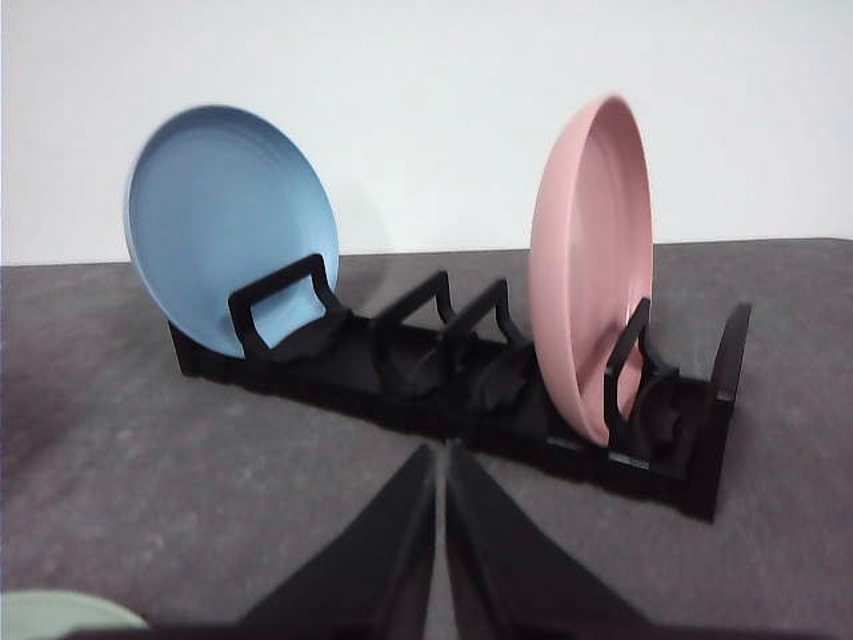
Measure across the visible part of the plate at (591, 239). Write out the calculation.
True size ≈ 17.2 cm
Opposite edges: (591, 104), (591, 439)
Size in pixels = 439 - 104 = 335 px
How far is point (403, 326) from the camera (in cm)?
51.4
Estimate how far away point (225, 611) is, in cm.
28.6
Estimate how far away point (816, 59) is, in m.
0.63
